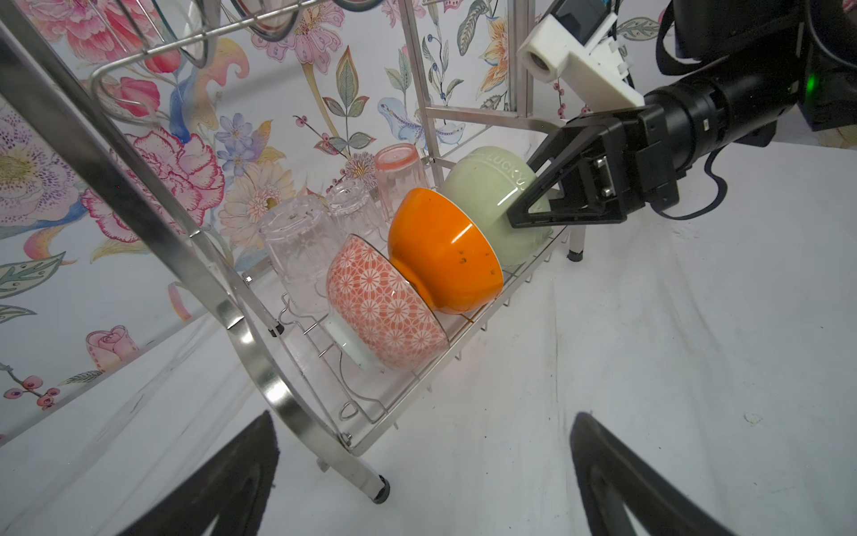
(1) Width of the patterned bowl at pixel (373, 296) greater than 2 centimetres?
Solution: Yep.
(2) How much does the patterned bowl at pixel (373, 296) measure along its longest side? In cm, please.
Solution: Roughly 9.7 centimetres.
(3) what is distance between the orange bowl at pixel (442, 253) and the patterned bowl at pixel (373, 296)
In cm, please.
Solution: Roughly 6.0 centimetres.
